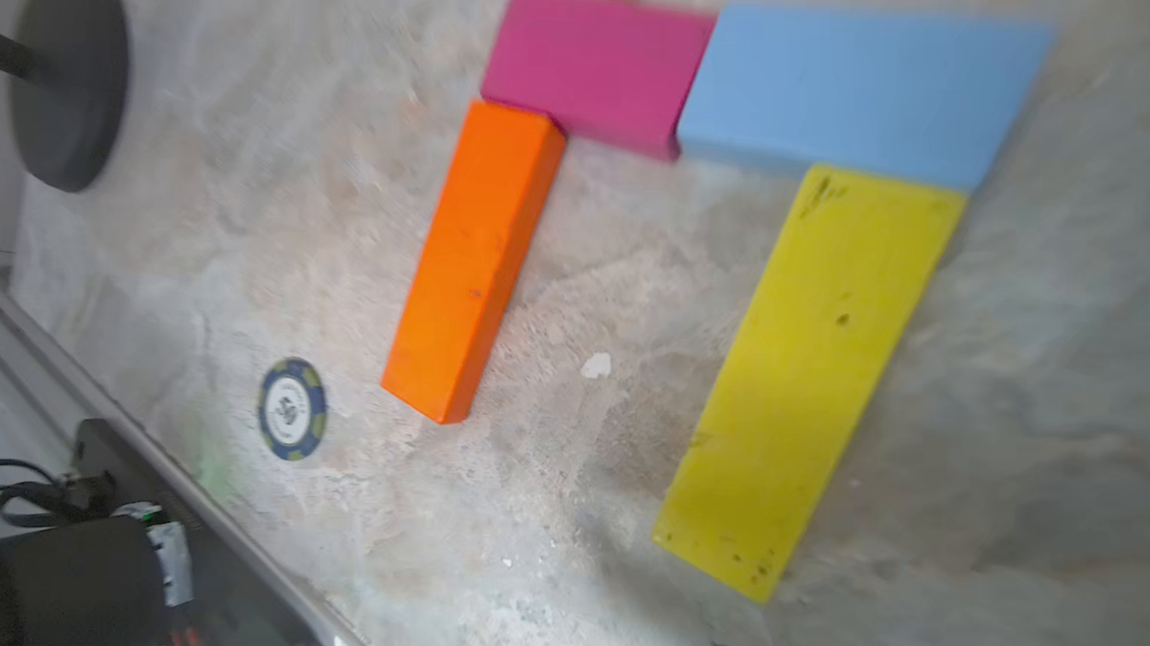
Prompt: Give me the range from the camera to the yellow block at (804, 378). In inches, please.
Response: 4.2 inches

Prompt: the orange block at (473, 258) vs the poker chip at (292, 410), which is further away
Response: the poker chip

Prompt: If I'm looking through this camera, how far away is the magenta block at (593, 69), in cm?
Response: 12.9 centimeters

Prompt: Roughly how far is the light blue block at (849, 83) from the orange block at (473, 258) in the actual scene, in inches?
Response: 3.8 inches

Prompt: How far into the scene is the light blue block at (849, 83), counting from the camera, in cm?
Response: 10.3 centimeters

